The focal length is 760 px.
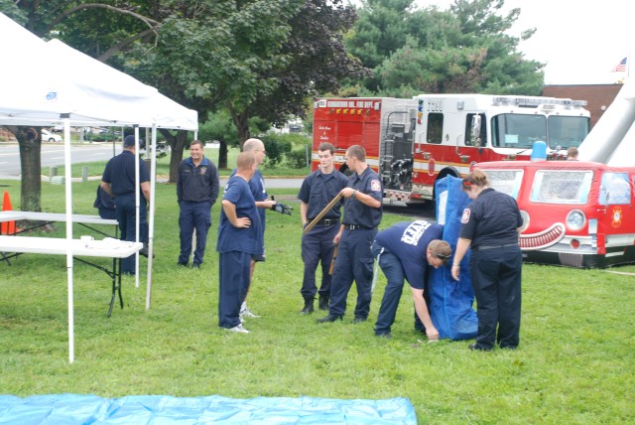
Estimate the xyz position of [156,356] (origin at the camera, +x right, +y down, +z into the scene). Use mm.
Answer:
(-1397, 1251, 6570)

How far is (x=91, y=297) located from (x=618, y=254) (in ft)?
24.7

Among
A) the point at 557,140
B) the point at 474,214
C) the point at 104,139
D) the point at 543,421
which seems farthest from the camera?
the point at 104,139

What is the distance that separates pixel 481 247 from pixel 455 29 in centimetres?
3095

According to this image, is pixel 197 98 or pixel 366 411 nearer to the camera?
pixel 366 411

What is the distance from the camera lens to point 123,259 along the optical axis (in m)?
10.5

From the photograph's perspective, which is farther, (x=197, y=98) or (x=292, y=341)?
(x=197, y=98)

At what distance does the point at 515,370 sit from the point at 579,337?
5.19 ft

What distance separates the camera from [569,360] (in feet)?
21.6

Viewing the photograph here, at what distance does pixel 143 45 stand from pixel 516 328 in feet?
32.9

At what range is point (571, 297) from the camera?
9.40 metres

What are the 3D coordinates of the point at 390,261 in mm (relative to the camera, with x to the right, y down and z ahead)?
(698, 470, 7254)

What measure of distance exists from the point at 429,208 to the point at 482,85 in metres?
13.7

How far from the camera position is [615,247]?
11219 mm

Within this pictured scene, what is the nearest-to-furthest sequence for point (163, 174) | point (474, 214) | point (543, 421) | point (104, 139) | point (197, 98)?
point (543, 421), point (474, 214), point (197, 98), point (163, 174), point (104, 139)

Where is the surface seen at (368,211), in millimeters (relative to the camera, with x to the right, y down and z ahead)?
(527, -15, 7824)

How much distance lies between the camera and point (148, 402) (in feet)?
17.4

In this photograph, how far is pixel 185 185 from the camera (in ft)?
35.5

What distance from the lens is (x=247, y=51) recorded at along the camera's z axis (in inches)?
624

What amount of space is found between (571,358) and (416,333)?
61.2 inches

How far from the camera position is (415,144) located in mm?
18750

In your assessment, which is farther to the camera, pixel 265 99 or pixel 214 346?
pixel 265 99

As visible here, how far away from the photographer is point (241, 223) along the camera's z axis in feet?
24.0
